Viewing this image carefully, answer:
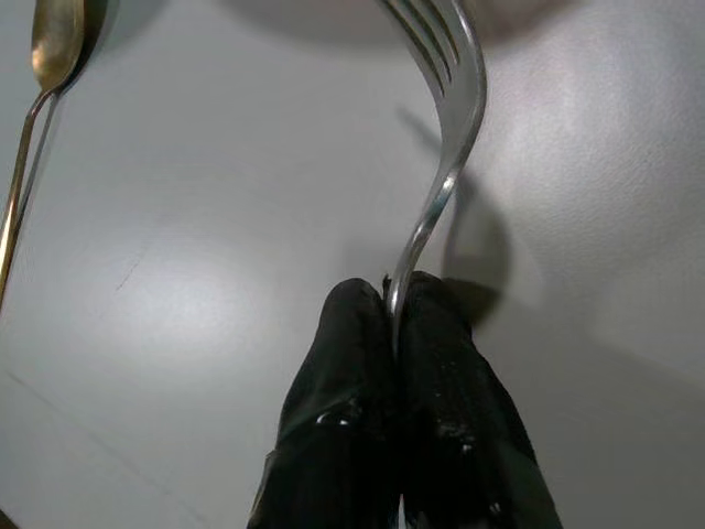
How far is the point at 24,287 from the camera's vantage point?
191 mm

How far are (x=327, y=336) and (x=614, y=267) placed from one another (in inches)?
2.35

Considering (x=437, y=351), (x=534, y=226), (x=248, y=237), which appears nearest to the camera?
(x=437, y=351)

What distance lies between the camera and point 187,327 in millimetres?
140

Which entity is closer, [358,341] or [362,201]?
[358,341]

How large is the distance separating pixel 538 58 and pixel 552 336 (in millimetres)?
58

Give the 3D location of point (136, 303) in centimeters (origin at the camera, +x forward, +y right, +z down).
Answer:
(15.4, -7.4, 1.4)

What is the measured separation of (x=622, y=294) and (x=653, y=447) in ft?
0.09

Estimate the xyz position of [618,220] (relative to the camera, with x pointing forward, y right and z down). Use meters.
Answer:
(0.088, 0.053, -0.008)

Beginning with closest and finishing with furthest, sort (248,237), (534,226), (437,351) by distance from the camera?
(437,351) < (534,226) < (248,237)

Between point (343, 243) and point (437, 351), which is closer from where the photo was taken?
point (437, 351)

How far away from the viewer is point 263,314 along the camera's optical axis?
0.13m

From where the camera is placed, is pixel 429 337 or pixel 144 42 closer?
pixel 429 337

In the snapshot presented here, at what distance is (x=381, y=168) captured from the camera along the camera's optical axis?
4.36 inches

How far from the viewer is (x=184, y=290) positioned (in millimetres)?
142

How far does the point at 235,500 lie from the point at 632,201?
128 millimetres

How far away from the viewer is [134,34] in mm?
167

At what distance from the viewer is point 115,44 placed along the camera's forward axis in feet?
0.57

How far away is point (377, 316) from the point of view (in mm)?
76

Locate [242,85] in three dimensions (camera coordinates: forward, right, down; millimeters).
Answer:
(137, -33, -54)

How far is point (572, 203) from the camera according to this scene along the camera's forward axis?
3.60 inches

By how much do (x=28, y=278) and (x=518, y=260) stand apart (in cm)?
19.8

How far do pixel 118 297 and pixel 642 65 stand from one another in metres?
0.17
